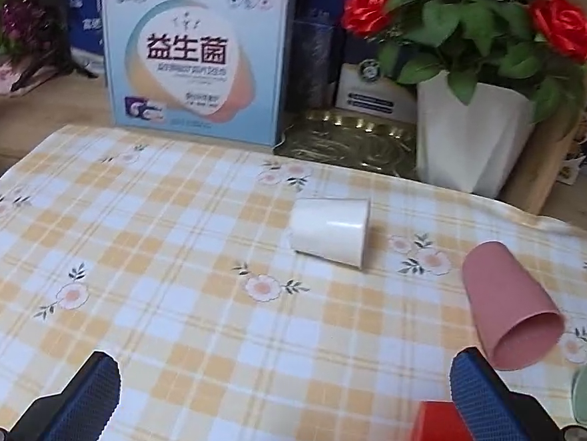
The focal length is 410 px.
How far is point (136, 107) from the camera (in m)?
0.589
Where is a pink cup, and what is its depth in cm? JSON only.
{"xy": [516, 340], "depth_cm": 31.4}
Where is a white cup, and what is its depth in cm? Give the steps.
Pixel: (327, 229)
Opposite edges: (290, 223), (366, 234)
Size in the image = √((366 - 290)² + (234 - 223)²) = 77 px
Physical size ≈ 6.8 cm
Distance = focal length · physical size / size in the image = 410 · 6.8 / 77 = 36.2 cm
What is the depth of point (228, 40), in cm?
49.6
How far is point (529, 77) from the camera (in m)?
0.324
